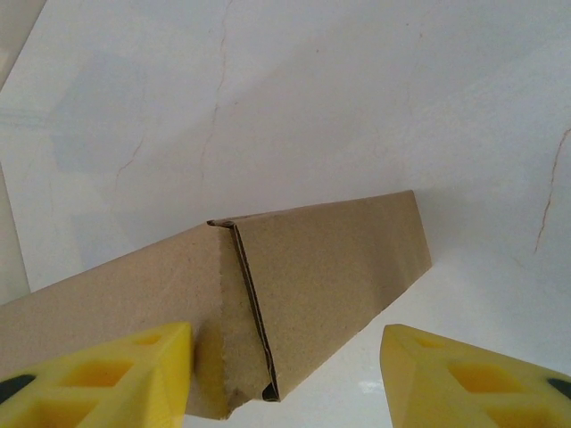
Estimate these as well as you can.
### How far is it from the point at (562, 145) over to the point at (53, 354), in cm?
25.4 centimetres.

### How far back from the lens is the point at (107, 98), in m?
0.426 metres.

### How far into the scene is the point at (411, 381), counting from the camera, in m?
0.073 metres.

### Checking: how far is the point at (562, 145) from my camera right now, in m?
0.174 metres.

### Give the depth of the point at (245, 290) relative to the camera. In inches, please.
3.7 inches.

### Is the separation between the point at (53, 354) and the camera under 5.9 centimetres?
No.

